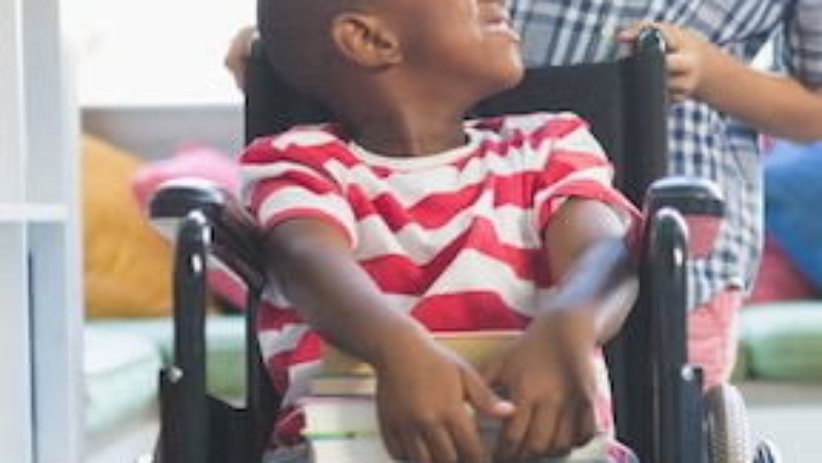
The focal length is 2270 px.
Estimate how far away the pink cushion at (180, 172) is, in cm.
411.9
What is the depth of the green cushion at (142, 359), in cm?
346.1
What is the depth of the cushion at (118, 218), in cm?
406.2
